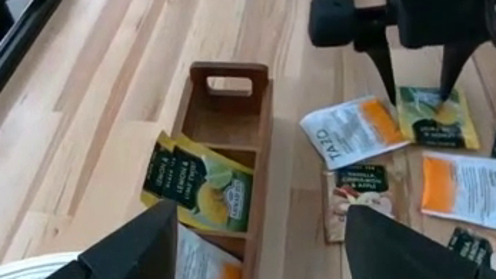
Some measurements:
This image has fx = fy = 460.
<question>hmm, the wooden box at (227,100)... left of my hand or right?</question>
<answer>Left, judging by the image.</answer>
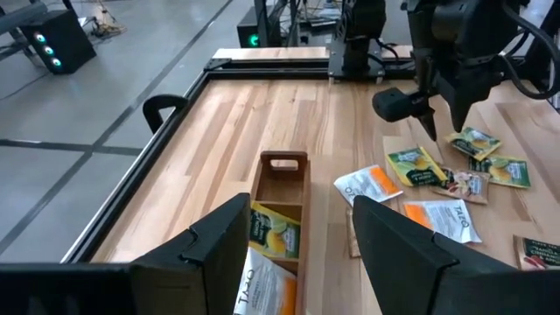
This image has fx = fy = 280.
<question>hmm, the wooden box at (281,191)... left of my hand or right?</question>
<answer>Left, judging by the image.</answer>
